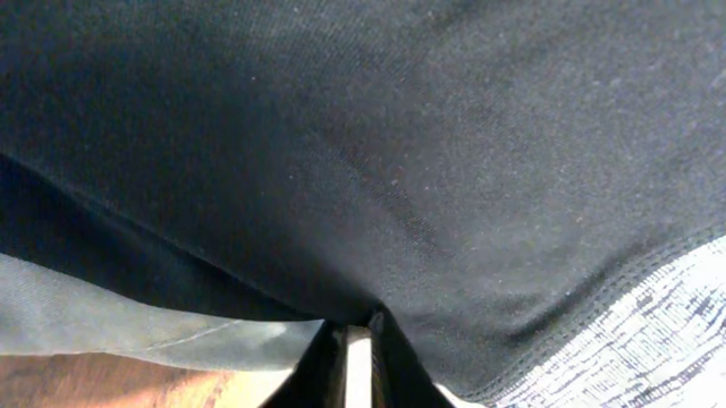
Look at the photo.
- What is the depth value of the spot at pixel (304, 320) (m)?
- 0.086 m
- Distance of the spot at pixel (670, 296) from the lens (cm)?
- 8.4 cm
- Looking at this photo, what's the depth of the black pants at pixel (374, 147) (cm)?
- 6.7 cm
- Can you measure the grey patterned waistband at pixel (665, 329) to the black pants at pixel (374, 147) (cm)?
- 8.3 cm
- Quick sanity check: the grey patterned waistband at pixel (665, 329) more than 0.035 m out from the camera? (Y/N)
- Y
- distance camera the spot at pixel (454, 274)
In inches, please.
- 3.2 in
